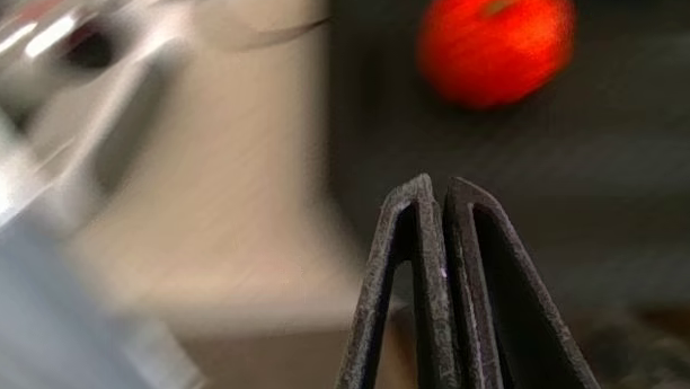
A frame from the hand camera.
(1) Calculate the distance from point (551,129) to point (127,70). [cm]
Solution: Around 25.4 cm
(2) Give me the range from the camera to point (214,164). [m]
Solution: Around 0.466 m
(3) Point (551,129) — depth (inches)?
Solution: Around 17.0 in
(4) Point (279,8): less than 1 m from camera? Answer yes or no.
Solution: Yes
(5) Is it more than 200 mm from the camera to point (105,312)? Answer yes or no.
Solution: Yes
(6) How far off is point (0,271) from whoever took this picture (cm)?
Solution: Around 29.3 cm
